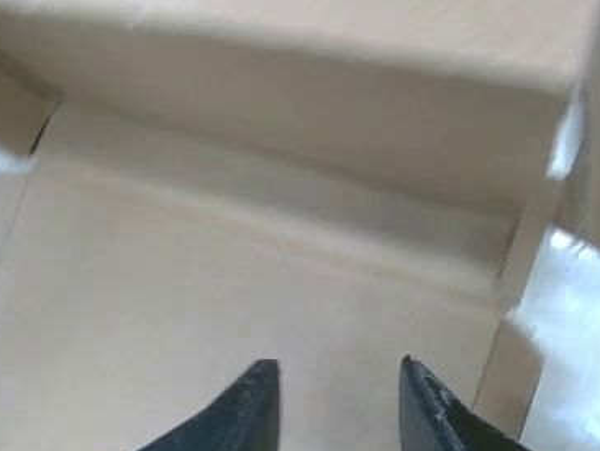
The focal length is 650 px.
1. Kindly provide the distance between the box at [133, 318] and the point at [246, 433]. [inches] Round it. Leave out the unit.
6
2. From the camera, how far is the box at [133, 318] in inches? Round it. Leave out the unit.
10
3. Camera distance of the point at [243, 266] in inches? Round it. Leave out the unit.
9
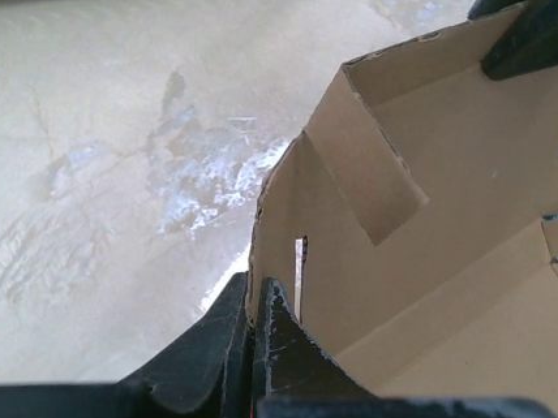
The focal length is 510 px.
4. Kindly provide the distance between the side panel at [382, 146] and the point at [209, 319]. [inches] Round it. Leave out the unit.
2
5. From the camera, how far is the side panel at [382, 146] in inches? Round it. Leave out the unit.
5
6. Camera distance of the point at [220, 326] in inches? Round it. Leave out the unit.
4
